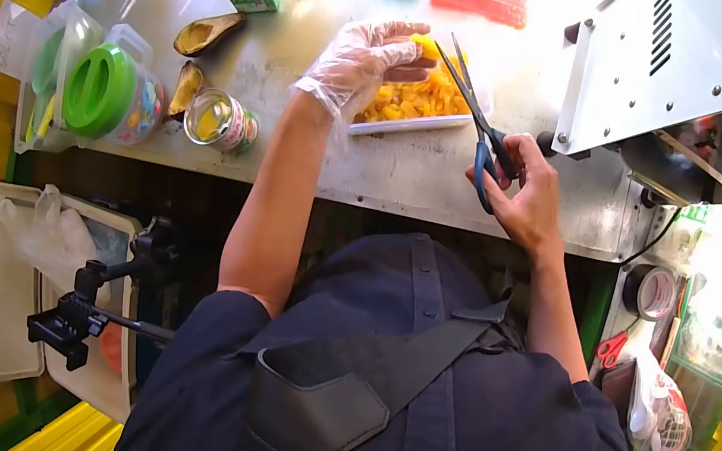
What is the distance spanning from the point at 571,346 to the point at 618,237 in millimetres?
240

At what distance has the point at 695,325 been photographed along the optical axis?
1.465 feet

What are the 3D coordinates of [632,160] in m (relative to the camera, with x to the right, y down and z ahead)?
(0.318, -0.076, 0.341)

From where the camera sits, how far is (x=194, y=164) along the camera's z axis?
1.718 feet

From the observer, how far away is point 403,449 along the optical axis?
0.581ft

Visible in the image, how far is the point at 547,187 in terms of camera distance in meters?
0.372

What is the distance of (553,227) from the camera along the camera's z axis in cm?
38.6

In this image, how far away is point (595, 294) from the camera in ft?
1.877

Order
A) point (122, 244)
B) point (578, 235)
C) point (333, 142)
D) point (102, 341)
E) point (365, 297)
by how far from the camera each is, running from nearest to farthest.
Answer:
point (365, 297) < point (333, 142) < point (578, 235) < point (122, 244) < point (102, 341)

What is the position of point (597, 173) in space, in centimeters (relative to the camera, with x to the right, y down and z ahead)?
(37.1, -8.2, 48.8)

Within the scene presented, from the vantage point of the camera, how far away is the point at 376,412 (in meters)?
0.201

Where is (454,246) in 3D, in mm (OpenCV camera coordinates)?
(284, 65, 1095)

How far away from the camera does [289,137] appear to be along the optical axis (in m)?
0.346

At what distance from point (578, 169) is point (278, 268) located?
0.455 m

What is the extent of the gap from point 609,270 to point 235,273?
1.899 ft

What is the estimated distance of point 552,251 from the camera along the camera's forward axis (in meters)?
0.385

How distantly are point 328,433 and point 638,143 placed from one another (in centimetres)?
42.8

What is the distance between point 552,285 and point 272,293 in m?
0.323

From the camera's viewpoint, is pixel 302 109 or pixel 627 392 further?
pixel 627 392

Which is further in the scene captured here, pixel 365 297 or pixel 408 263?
pixel 408 263

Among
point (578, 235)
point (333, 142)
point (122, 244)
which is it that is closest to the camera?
point (333, 142)

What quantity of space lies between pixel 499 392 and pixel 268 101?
1.616 feet
